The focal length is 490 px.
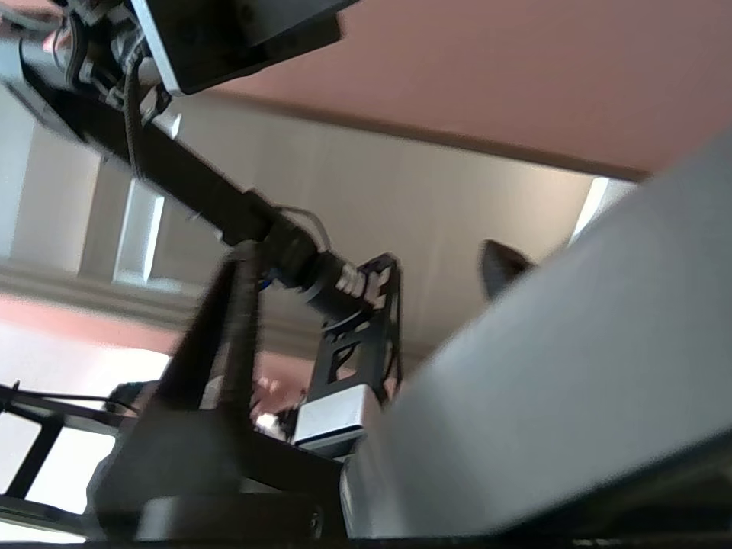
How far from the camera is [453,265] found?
48.59 inches

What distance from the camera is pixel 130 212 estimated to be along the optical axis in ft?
3.909

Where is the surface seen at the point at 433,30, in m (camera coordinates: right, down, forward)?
(0.079, -0.290, 0.592)

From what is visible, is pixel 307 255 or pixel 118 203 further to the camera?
pixel 118 203

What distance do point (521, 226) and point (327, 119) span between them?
25.94 inches

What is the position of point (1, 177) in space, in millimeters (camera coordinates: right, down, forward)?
(-883, -236, 1134)

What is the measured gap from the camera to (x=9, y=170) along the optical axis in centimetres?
112.9

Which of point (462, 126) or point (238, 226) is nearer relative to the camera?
point (238, 226)

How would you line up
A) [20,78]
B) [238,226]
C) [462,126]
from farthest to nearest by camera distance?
[462,126], [238,226], [20,78]

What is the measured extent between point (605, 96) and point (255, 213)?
454 mm

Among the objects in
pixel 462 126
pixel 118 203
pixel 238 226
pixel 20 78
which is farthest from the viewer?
pixel 118 203

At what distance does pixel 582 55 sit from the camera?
1.944ft

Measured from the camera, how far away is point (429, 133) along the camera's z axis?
2.252ft

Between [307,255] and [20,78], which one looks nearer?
[20,78]

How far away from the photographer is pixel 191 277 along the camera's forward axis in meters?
1.275

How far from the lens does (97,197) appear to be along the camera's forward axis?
1.171m

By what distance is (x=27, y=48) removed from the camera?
36.9 centimetres

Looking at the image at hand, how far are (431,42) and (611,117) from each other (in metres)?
0.253

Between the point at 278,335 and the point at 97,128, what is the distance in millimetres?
823

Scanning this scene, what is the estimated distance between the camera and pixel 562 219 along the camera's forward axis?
119.8cm

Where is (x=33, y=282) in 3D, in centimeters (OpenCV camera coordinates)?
(-85.8, 2.0, 121.2)

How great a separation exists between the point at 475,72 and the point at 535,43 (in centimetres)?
7.4

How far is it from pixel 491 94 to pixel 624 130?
18.2cm
